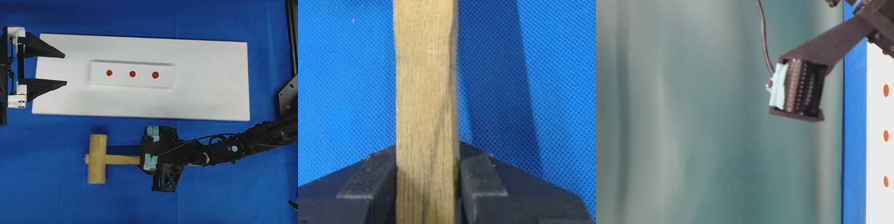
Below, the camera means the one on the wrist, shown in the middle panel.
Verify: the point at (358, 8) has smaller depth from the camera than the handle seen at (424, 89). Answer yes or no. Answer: No
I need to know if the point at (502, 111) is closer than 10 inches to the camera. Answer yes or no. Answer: Yes
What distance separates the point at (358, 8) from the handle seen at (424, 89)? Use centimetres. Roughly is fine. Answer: Approximately 8 centimetres.
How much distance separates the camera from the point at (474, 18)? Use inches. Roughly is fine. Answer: I'd say 7 inches.
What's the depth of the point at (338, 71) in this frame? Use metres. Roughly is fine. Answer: It's 0.17 metres away.
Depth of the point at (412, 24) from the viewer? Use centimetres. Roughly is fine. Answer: Close to 12 centimetres.
